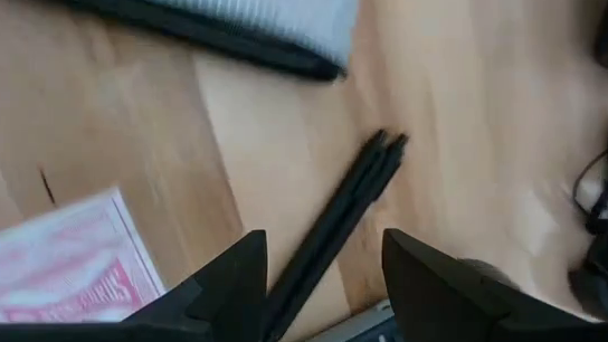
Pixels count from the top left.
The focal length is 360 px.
Is the surface at 149,108 farther from the camera than the surface at 541,247, or is it the other way around? surface at 541,247
how far between the pink card pack located at 51,274 and the surface at 108,0
Give it in cm. Just the number. 11
Compute the depth of the pink card pack located at 51,274 in camera coordinates. Give it in cm. Just the number. 14
What is the distance between the camera and the surface at 234,155 in cm? Just the number. 18
Between the surface at 409,250 and the surface at 566,262, how much farther out is the latter in cm? Just the number. 21
